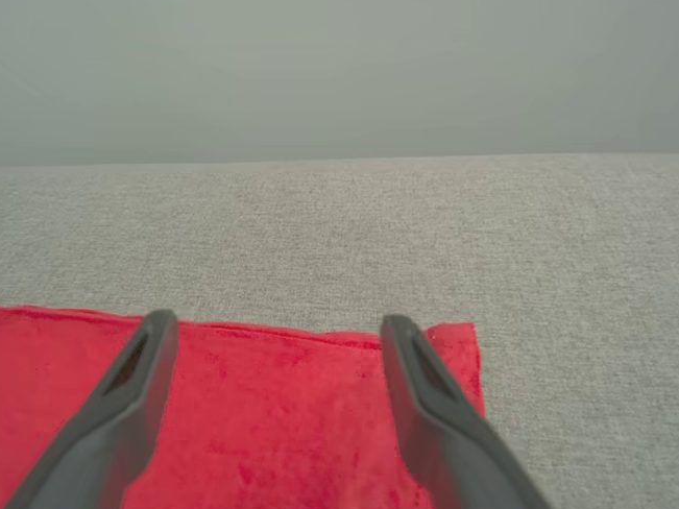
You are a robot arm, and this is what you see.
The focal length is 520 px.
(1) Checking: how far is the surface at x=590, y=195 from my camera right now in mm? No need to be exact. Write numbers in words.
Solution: three hundred seven millimetres
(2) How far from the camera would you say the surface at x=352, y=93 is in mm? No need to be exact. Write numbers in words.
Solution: five hundred twenty-two millimetres
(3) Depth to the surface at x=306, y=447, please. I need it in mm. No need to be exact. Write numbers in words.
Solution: one hundred seventy millimetres
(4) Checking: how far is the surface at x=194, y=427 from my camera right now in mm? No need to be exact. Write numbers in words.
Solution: one hundred seventy-nine millimetres
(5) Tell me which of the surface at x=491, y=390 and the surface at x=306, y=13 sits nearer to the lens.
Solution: the surface at x=491, y=390
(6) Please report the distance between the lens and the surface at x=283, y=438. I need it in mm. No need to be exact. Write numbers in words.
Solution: one hundred seventy-four millimetres
